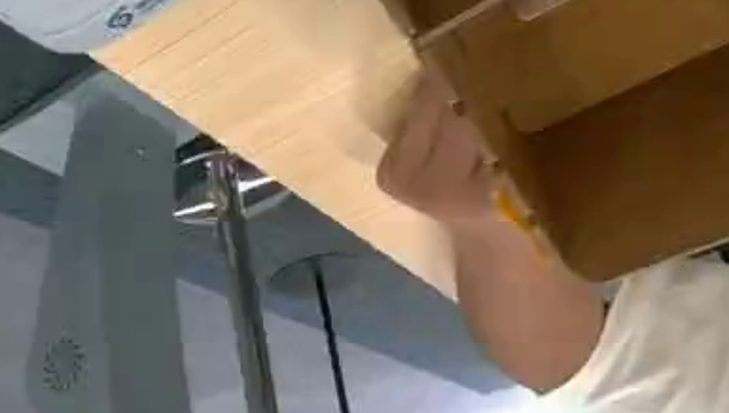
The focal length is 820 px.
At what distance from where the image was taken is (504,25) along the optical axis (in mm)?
291

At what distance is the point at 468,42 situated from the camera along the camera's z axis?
289 millimetres

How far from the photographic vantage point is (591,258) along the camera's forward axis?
29.6 centimetres

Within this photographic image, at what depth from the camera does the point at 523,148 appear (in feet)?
1.018
